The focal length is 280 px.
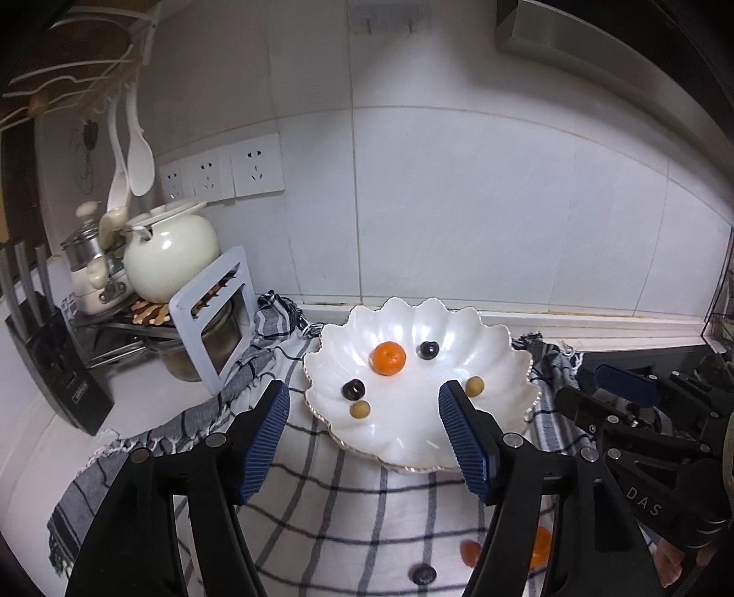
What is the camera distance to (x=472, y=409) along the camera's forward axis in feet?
0.308

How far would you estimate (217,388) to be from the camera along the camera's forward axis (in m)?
0.343

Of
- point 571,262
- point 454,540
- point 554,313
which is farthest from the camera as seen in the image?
point 554,313

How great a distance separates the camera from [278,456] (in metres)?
0.285

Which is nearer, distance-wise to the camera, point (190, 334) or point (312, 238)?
point (190, 334)

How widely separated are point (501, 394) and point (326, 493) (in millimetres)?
243

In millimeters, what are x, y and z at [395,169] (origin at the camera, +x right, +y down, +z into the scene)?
(44, -194, 349)

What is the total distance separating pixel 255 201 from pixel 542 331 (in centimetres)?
54.0

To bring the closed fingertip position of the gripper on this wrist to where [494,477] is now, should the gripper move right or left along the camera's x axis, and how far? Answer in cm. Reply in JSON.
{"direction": "right", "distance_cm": 3.8}

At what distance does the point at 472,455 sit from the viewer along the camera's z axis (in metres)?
0.077

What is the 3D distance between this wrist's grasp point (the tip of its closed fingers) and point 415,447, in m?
0.204

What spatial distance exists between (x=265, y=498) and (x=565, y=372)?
1.339 ft

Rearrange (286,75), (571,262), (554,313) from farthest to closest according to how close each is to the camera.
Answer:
(554,313)
(571,262)
(286,75)

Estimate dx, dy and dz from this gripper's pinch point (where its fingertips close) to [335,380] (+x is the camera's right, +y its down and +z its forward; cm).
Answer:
(-3.6, 5.3, 22.0)

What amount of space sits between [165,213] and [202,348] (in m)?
0.182

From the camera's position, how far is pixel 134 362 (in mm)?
421

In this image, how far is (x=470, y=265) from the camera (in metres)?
0.412

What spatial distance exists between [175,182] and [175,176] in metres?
0.011

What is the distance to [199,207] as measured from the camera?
1.068 ft

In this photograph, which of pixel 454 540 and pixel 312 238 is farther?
pixel 312 238

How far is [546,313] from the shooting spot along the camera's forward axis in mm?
433

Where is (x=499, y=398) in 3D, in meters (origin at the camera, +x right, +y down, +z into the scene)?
(0.174, 0.111, 0.318)

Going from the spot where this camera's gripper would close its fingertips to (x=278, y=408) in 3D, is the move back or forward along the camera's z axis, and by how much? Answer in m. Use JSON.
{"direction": "back", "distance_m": 0.025}

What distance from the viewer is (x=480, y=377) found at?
13.45 inches

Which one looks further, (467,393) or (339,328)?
(339,328)

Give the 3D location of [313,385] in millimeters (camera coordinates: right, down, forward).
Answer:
(-57, 83, 308)

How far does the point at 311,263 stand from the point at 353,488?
1.099 ft
